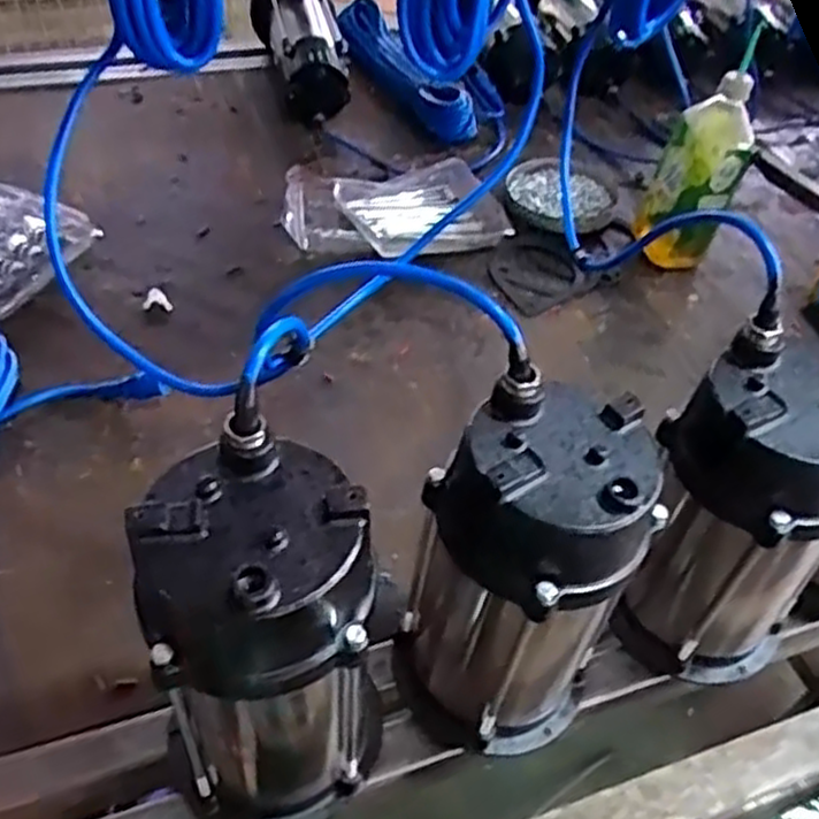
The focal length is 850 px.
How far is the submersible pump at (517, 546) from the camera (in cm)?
55.1
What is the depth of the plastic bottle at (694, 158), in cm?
94.5
